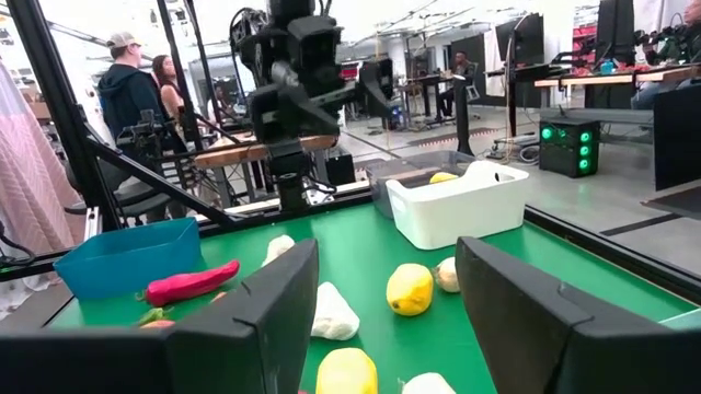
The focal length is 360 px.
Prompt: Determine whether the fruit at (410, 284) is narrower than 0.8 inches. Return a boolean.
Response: false

